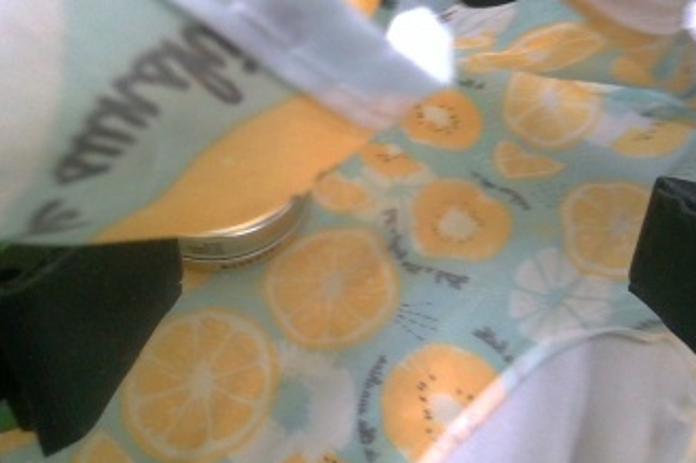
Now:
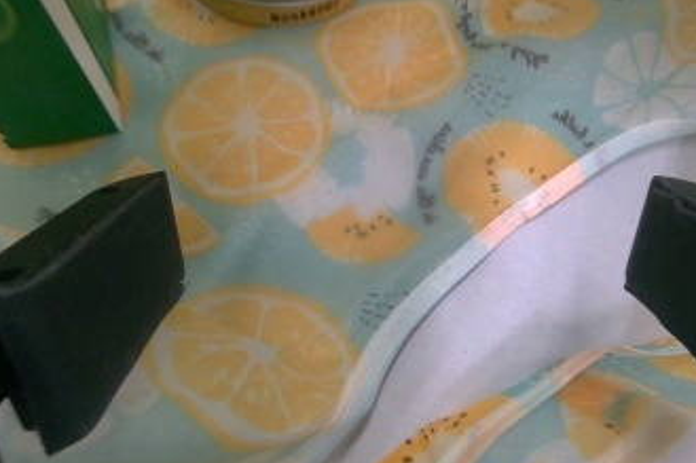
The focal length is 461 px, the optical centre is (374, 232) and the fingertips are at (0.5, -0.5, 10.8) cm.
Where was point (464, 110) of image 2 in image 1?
[397, 340]
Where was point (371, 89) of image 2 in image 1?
[314, 324]
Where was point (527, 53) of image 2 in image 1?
[450, 276]
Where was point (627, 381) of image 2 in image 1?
out of view
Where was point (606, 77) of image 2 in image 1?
[518, 291]
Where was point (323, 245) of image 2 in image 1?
out of view
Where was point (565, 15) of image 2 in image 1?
[482, 231]
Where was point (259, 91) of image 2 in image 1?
[212, 344]
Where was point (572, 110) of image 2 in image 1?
[491, 326]
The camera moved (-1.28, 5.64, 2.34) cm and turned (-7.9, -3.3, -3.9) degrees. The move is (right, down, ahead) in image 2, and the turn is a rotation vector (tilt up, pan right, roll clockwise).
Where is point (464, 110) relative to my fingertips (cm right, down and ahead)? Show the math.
Same point in image 1: (397, 340)
Lens distortion: small
Without the rotation = (397, 340) rotated by (7.9, 3.3, 3.9) degrees = (418, 277)
Parallax in y = 277 − 110 = 167 px
Pixels from centre = 277 − 232 = 45 px
Depth = (focal length × move down − pixels from centre × move ahead) ÷ parallax = (461 × 5.64 − 45 × 2.34) ÷ 167 = (2600.04 − 105.3) ÷ 167 = 2494.74 ÷ 167 = 14.9 cm
Right of the camera = (x − centre x) × depth ÷ focal length = (464 − 374) × 14.9 ÷ 461 = 2.9 cm
Down from the camera = (y − centre y) × depth ÷ focal length = (110 − 232) × 14.9 ÷ 461 = -3.9 cm
Offset = (right, down, depth) − fingertips = (2.9, -3.9, 14.9) − (0.5, -0.5, 10.8) = (2.4, -3.4, 4.1) cm
Would the fingertips close on that exact spot? no
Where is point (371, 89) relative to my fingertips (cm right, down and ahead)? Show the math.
Same point in image 1: (314, 324)
Lens distortion: small
Without the rotation = (314, 324) rotated by (7.9, 3.3, 3.9) degrees = (338, 256)
Parallax in y = 256 − 89 = 167 px
Pixels from centre = 256 − 232 = 24 px
Depth = (focal length × move down − pixels from centre × move ahead) ÷ parallax = (461 × 5.64 − 24 × 2.34) ÷ 167 = (2600.04 − 56.16) ÷ 167 = 2543.88 ÷ 167 = 15.2 cm
Right of the camera = (x − centre x) × depth ÷ focal length = (371 − 374) × 15.2 ÷ 461 = -0.1 cm
Down from the camera = (y − centre y) × depth ÷ focal length = (89 − 232) × 15.2 ÷ 461 = -4.7 cm
Offset = (right, down, depth) − fingertips = (-0.1, -4.7, 15.2) − (0.5, -0.5, 10.8) = (-0.6, -4.2, 4.4) cm
Would the fingertips close on that exact spot? no
